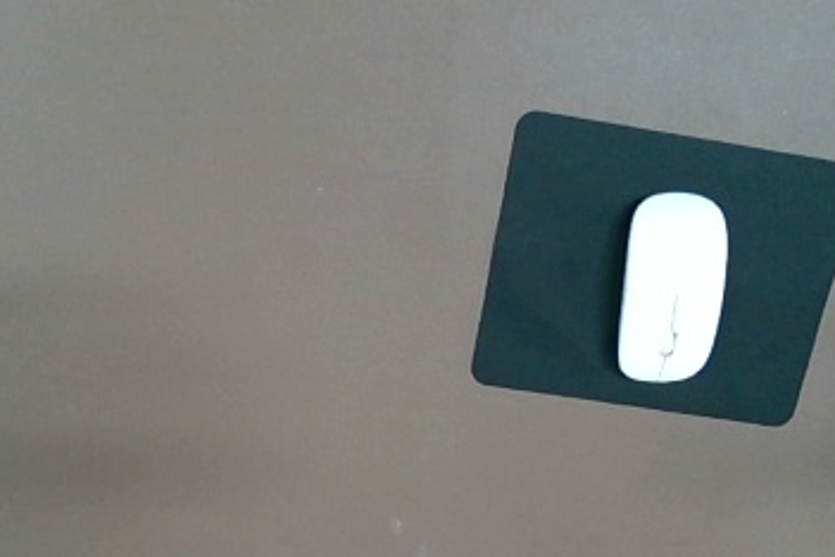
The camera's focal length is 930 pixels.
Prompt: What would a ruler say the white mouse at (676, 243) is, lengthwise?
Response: 11.0cm

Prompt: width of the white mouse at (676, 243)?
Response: 5.7cm

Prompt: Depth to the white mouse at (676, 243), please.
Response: 52.6cm

